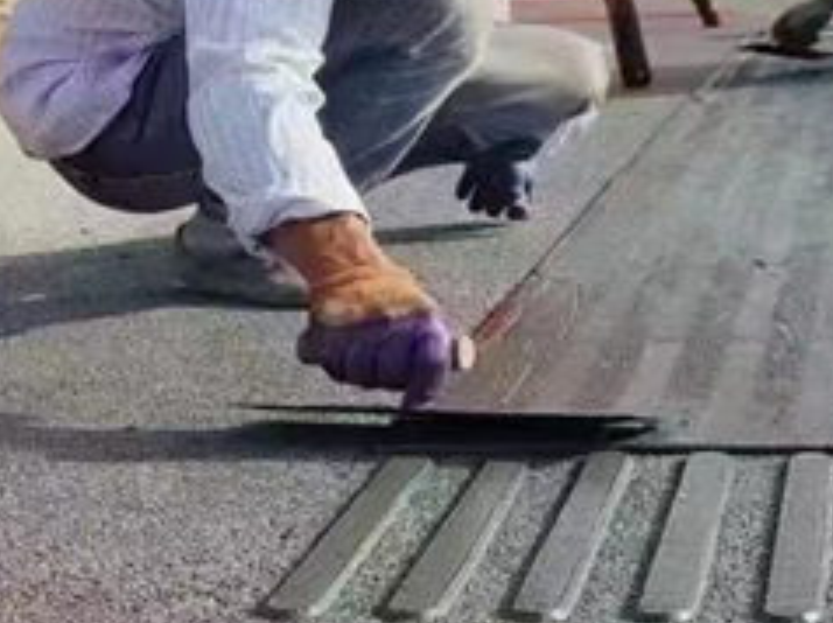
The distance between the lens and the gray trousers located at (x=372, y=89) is three hundred sixteen centimetres.
